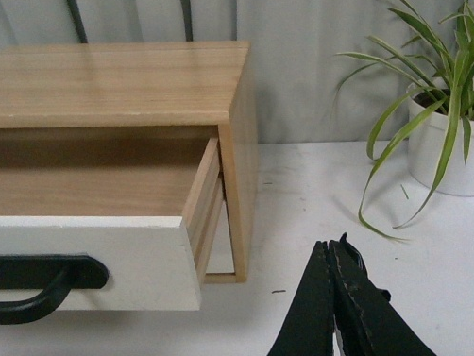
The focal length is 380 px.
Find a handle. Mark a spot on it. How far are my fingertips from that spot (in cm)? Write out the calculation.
Where the fingertips would meet: at (311, 248), depth ≈ 10.0 cm
Handle: at (58, 275), depth ≈ 21.8 cm
Forward = object depth − fingertip depth = 21.8 − 10.0 = 11.8 cm
Right of the fingertips ≈ -13.9 cm
Down from the fingertips ≈ 4.2 cm
Straight-line distance = √(forward² + right² + down²) = √(11.8² + (-13.9)² + 4.2²) = 18.7 cm
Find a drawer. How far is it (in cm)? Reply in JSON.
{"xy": [126, 197], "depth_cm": 35.4}
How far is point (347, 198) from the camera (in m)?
0.571
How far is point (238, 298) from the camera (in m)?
0.409
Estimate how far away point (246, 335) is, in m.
0.372
